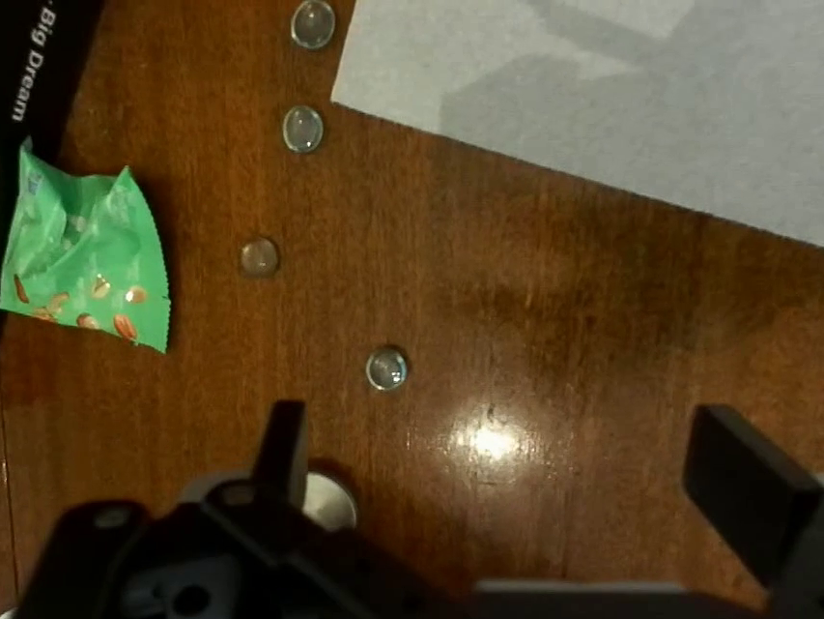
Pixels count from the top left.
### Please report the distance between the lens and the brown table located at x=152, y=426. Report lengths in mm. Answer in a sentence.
The estimated depth of the brown table located at x=152, y=426 from the camera is 361 millimeters.

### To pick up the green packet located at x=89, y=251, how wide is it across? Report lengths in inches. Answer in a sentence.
To fit around the green packet located at x=89, y=251, the fingers should spread 3.0 inches.

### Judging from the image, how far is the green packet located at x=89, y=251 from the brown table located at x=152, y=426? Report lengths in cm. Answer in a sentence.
The straight-line distance between the green packet located at x=89, y=251 and the brown table located at x=152, y=426 is 9.3 centimeters.

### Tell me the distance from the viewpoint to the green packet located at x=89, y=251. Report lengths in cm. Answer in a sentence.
The green packet located at x=89, y=251 lies at roughly 32.5 centimeters from the camera.

